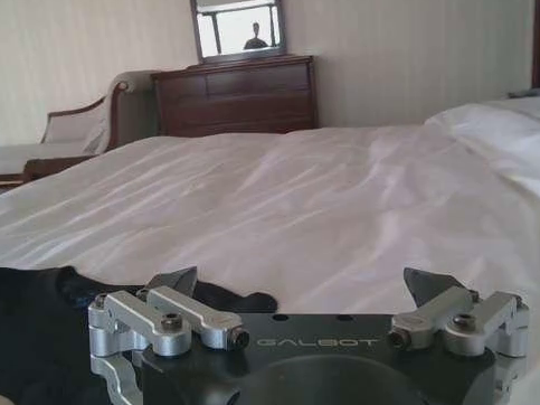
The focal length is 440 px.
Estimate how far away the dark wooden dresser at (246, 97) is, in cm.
315.8
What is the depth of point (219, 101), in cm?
309.3
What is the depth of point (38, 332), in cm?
44.6
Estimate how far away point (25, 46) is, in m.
3.69
